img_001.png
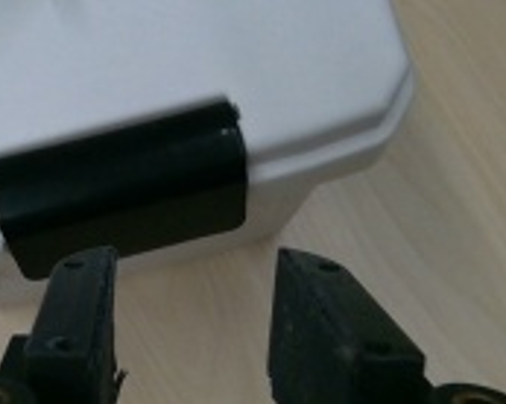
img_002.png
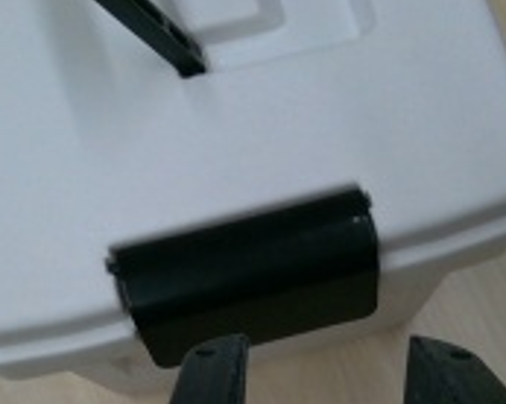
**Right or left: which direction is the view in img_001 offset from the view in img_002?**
right

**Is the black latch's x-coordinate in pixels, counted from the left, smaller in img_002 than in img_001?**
no

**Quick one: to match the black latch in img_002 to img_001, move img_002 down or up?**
up

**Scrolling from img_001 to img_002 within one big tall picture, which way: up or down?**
up

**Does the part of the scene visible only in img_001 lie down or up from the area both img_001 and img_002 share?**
down

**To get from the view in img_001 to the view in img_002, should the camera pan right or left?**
left

